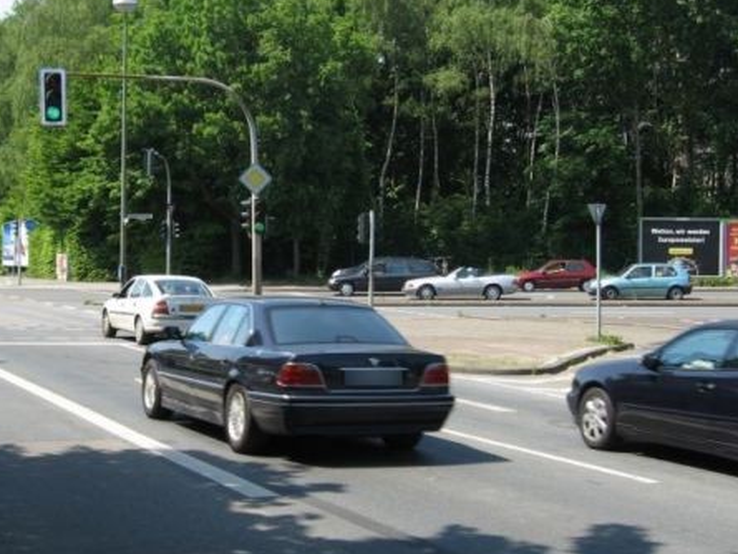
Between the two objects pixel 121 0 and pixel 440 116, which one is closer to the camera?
pixel 121 0

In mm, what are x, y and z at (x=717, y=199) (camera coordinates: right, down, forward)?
(19243, -4280, 67933)

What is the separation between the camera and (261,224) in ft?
98.7

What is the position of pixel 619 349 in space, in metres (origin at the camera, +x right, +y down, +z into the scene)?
(4.85, 1.39, 23.76)

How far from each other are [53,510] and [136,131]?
165ft

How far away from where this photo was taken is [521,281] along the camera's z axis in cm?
5657

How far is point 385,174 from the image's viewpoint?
69145mm

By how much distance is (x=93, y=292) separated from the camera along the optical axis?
52.8m

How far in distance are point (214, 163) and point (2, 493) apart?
162 feet

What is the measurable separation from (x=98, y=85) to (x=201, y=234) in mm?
9008

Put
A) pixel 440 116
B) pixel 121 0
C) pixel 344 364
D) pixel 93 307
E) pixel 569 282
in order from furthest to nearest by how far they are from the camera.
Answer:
pixel 440 116, pixel 569 282, pixel 93 307, pixel 121 0, pixel 344 364

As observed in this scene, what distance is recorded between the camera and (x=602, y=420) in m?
11.8

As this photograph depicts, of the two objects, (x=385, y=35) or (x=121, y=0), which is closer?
(x=121, y=0)

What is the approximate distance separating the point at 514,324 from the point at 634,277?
62.8 feet

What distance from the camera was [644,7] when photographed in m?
61.7

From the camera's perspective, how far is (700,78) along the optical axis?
64.1 m

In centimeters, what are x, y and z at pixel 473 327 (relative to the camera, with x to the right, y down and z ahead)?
(263, 128, 3083)

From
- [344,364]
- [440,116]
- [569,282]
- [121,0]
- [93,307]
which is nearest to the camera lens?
[344,364]

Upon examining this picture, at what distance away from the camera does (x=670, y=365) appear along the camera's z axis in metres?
11.0

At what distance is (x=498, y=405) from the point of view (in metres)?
15.9

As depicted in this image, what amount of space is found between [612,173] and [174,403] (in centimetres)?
5640

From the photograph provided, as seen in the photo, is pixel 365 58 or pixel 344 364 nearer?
pixel 344 364

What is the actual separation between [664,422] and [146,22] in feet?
173
